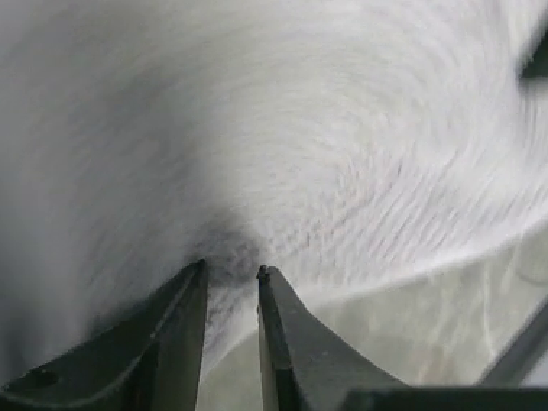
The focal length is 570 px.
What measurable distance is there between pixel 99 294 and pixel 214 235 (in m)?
0.035

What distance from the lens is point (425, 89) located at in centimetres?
19.0

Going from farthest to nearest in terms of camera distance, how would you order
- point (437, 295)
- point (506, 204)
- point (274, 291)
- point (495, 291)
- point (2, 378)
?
point (495, 291) → point (437, 295) → point (506, 204) → point (274, 291) → point (2, 378)

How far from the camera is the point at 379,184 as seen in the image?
0.635ft

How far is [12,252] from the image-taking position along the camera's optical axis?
0.109 meters

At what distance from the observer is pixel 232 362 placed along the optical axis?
18.7cm

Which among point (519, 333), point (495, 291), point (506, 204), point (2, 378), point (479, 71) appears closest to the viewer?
point (2, 378)

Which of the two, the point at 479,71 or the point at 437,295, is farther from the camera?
the point at 437,295

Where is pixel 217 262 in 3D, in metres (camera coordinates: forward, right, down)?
(0.156, -0.016, 0.016)

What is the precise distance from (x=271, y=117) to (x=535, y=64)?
129 mm

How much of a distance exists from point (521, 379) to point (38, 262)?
0.525 meters

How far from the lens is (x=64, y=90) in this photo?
104 mm

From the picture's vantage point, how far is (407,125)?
0.627 ft

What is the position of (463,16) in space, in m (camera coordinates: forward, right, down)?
(0.188, 0.062, -0.062)

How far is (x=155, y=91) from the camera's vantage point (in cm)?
11.9

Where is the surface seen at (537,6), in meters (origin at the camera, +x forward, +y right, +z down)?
(0.218, 0.100, -0.076)

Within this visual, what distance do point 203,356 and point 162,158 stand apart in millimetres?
72

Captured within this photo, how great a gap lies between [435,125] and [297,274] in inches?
2.90

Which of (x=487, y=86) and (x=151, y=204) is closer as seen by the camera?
(x=151, y=204)

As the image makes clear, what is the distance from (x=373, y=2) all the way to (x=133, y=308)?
10.5 cm

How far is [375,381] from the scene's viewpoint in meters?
0.080

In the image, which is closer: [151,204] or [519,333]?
[151,204]

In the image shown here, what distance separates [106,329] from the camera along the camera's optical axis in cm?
9.6
